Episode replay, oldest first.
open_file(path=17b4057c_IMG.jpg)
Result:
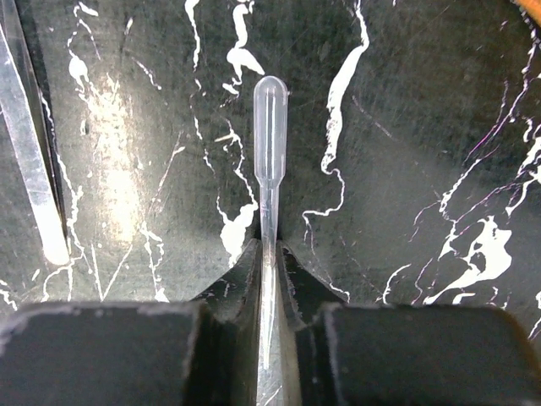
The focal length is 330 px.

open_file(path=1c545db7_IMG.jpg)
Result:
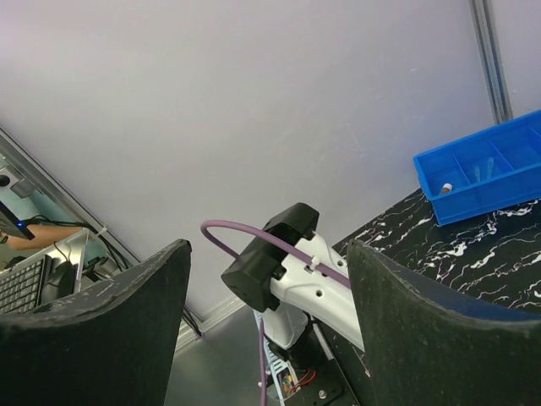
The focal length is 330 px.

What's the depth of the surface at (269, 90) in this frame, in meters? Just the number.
0.732

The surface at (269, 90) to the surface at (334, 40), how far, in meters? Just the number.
0.179

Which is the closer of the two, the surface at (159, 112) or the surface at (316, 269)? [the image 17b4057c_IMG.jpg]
surface at (159, 112)

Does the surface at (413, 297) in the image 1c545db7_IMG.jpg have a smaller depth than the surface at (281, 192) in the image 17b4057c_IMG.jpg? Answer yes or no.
Yes

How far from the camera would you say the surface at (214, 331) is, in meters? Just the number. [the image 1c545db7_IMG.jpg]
0.873

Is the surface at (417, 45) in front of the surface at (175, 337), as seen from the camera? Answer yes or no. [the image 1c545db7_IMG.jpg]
No

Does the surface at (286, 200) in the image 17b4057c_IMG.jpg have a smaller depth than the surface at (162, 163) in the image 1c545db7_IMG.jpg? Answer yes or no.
Yes

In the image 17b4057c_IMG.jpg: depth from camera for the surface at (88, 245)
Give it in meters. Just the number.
0.146

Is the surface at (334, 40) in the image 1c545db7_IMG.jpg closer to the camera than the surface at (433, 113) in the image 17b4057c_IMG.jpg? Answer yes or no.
No

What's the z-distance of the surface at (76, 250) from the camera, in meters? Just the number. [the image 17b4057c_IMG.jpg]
0.147

